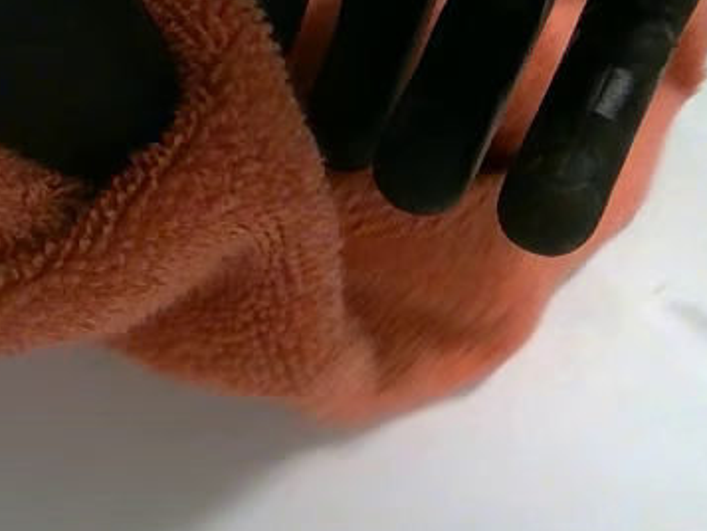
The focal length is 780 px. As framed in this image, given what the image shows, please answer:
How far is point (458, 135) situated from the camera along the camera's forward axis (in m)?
0.121

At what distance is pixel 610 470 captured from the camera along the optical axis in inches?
7.21

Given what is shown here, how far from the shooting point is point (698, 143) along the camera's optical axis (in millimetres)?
363

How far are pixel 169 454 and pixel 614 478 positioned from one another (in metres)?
0.107

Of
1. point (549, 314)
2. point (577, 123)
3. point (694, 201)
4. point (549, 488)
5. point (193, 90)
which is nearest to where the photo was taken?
point (193, 90)

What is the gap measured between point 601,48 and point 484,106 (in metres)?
0.019

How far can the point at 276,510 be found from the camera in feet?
0.422

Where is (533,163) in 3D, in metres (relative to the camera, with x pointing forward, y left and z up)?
(0.114, -0.026, 0.015)

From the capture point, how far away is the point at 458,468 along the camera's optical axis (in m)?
0.156

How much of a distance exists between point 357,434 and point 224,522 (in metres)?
0.034

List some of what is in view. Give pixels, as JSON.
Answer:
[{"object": "orange towel", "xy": [161, 240]}]

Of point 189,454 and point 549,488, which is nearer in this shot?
point 189,454

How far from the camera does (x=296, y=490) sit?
133mm

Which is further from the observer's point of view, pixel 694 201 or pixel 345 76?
pixel 694 201

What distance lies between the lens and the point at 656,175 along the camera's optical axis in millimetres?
311

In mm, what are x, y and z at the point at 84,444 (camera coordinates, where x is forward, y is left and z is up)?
(121, 42, -28)

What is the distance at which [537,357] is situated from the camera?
0.635ft

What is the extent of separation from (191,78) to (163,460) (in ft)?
0.224
